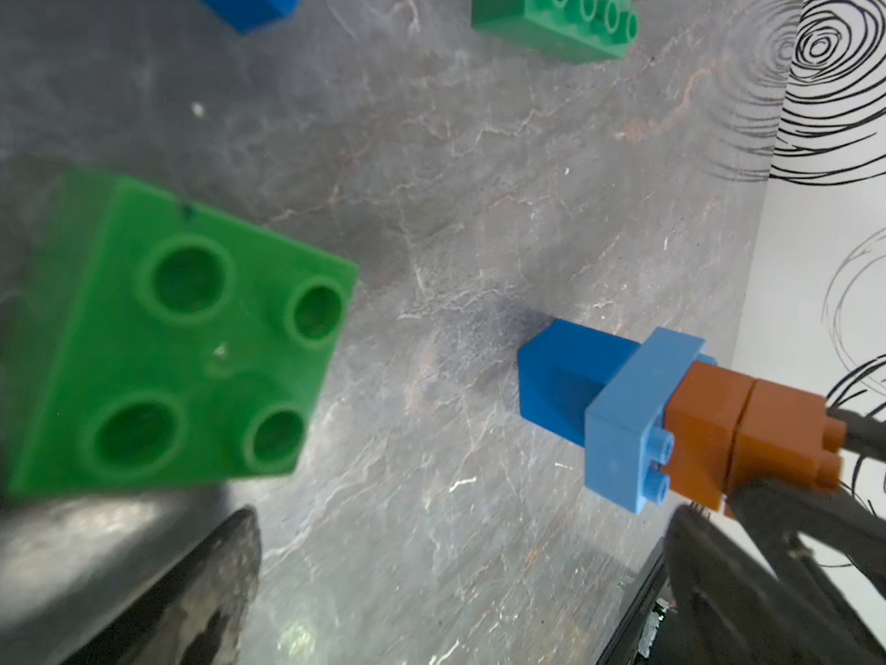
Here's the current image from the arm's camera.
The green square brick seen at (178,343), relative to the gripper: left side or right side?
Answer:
Left.
